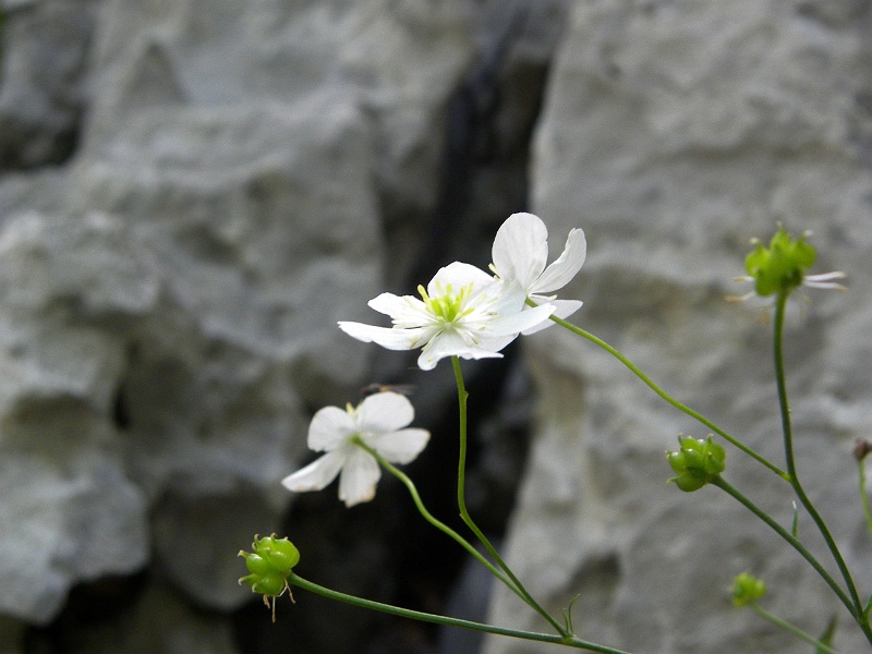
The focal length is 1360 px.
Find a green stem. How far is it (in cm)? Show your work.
Position in the image: (469, 518)
Edge pixels: (451, 356), (562, 636)
Apparent size = √((562 − 451)² + (636 − 356)²) = 301 px
Real size ≈ 3.0 cm
Distance from the camera = focal length × real size ÷ apparent size = 1360 × 3.0 ÷ 301 = 13.6 cm
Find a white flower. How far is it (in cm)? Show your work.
Position in the image: (452, 316)
Edge pixels: (339, 327), (553, 305)
Apparent size = √((553 − 339)² + (327 − 305)²) = 215 px
Real size ≈ 2.3 cm
Distance from the camera = focal length × real size ÷ apparent size = 1360 × 2.3 ÷ 215 = 14.5 cm
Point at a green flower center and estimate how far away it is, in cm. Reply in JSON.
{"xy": [447, 303], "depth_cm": 14.8}
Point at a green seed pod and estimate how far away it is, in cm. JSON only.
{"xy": [779, 263], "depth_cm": 12.8}
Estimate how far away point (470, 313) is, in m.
0.15
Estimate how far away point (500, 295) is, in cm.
14.6
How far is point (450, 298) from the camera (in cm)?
14.9
